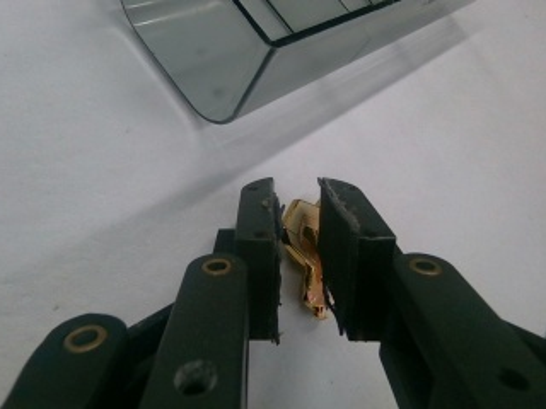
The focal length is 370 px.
- range to the spot at (x=210, y=116): 0.115 meters
- the small gold metal clip seen at (x=304, y=256) distance from lens: 0.098 meters
- the spot at (x=74, y=121) depth (from camera): 0.105 meters
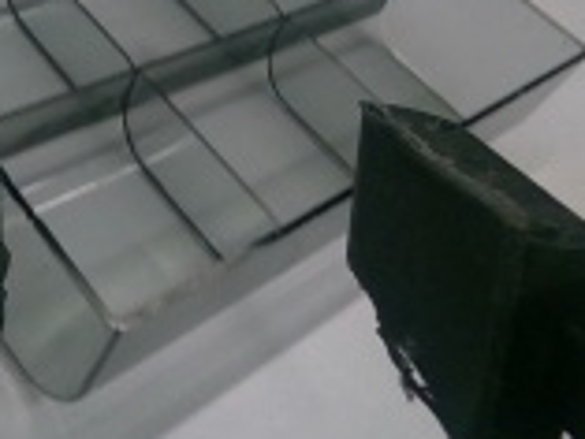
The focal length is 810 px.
- range to the box seen at (x=203, y=57): 0.222 meters
- the spot at (x=482, y=381) distance from lens: 0.083 meters
- the spot at (x=571, y=195) depth (from camera): 0.290 meters
